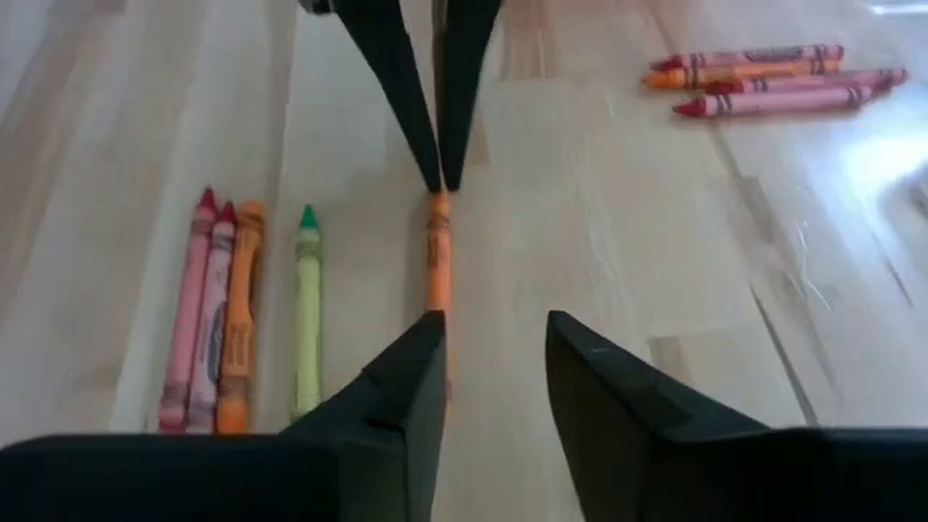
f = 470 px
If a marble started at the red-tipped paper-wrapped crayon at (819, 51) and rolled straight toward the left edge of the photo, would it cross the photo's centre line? Yes.
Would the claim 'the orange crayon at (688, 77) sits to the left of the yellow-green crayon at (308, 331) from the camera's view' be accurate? No.
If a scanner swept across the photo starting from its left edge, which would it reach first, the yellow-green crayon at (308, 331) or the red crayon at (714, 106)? The yellow-green crayon.
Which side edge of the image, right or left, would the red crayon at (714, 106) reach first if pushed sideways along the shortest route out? Right.
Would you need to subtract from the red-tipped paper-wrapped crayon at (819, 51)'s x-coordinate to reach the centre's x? Yes.
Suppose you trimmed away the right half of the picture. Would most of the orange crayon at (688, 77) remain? No.
